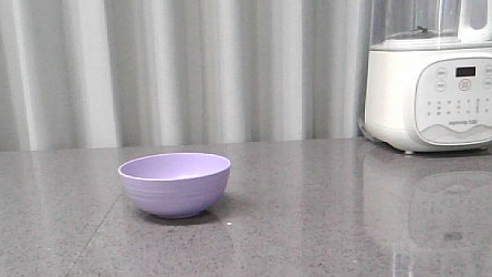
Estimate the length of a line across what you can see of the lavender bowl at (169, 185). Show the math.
Physical size: about 11.4 cm
Edges: (123, 185), (226, 185)
Apparent size = 226 - 123 = 103 px
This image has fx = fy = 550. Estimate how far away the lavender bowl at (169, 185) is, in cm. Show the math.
Depth = focal length * physical size / apparent size = 550 * 11.4 / 103 = 60.9 cm
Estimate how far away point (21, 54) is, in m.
1.011
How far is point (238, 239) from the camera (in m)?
0.556
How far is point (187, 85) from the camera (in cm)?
104.6
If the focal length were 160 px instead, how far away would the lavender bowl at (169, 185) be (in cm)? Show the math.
Depth = focal length * physical size / apparent size = 160 * 11.4 / 103 = 17.7 cm
